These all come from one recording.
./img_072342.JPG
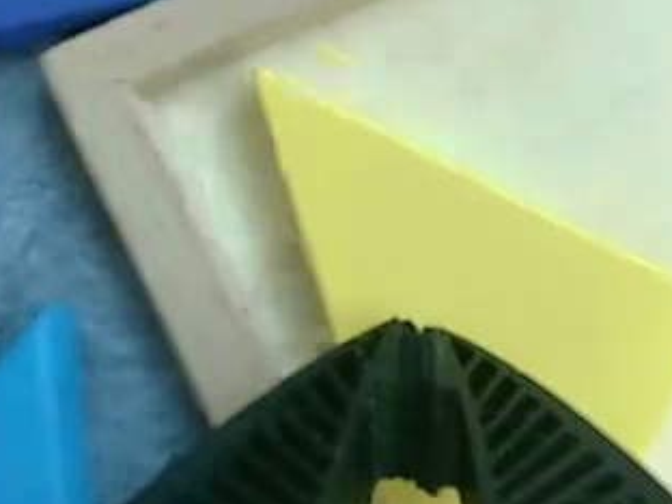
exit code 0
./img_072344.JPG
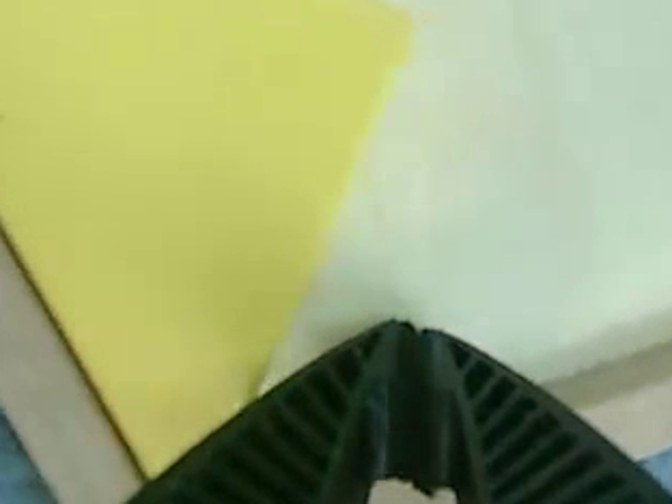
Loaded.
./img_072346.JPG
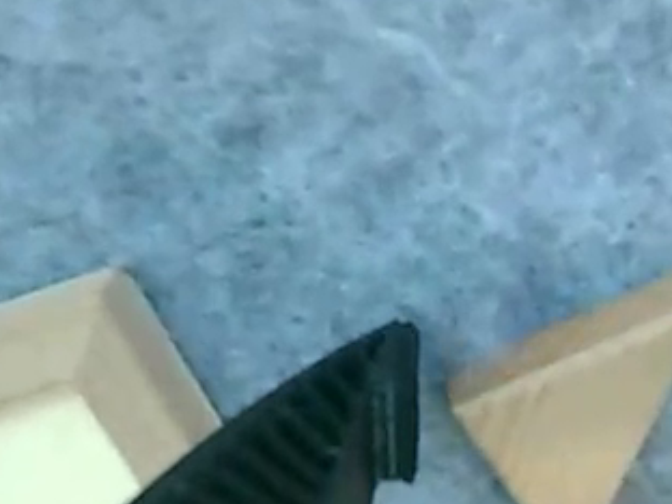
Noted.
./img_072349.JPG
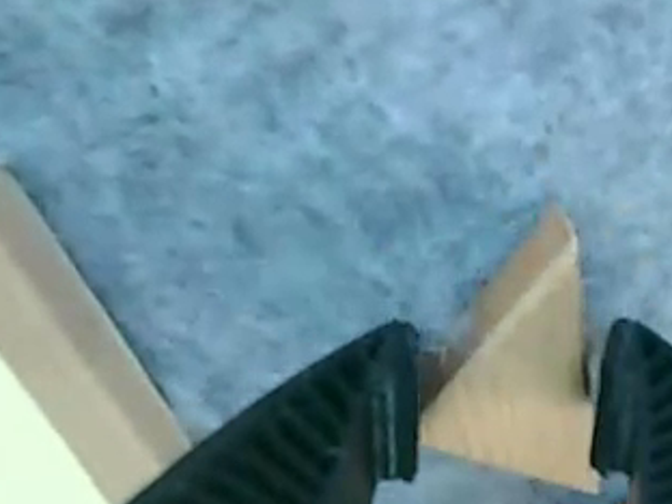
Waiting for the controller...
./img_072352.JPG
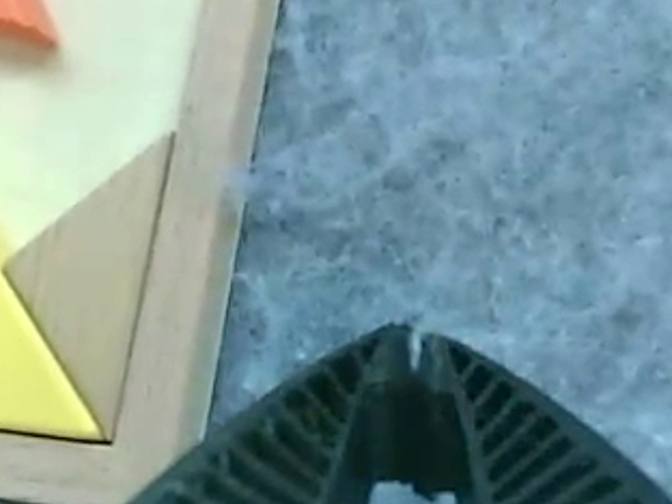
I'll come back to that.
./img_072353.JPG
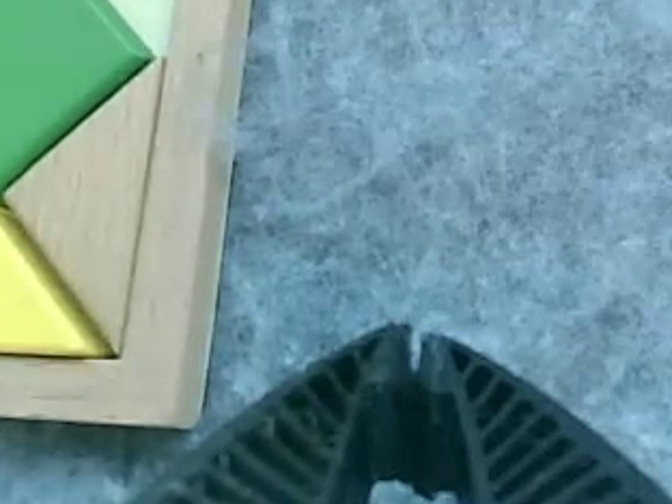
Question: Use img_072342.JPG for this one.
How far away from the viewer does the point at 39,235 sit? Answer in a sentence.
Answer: The depth is 5.1 inches.

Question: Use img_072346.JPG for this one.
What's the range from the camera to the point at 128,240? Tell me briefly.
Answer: Roughly 5.0 inches.

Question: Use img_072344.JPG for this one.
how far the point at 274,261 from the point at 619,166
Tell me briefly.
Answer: Looks like 1.6 inches.

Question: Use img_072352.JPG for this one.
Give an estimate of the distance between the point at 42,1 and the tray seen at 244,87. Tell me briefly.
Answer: Best guess: 1.8 inches.

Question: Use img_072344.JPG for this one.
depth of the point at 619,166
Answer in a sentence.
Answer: It's roughly 4.3 inches from the lens.

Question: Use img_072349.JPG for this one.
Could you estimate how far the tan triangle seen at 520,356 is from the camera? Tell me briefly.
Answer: Close to 4.5 inches.

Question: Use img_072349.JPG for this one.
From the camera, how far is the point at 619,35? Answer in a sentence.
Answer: I'd estimate 4.0 inches.

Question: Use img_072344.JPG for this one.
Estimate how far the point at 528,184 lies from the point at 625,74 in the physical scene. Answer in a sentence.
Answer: They're about 0.7 inches apart.

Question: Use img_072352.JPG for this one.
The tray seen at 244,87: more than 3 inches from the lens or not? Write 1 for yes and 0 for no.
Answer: 1

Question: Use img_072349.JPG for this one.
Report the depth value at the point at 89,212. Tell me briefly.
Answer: 4.8 inches from the camera.

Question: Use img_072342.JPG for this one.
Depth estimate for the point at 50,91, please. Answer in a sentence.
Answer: The point at 50,91 sits about 5.0 inches away.

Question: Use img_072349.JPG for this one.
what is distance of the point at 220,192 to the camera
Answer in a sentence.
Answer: The point at 220,192 sits about 4.7 inches away.

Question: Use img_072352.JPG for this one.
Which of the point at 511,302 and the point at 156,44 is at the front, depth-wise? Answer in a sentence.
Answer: It looks like the point at 511,302 is nearer.

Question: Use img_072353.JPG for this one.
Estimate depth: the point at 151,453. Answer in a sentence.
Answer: Its depth is about 6.3 inches.

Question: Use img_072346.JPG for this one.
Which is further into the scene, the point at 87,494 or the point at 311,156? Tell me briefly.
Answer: the point at 87,494

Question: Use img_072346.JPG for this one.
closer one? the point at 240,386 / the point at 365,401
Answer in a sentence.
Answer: I'd say the point at 365,401.

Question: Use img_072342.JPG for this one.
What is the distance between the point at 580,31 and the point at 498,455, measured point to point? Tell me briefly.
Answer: Close to 2.1 inches.

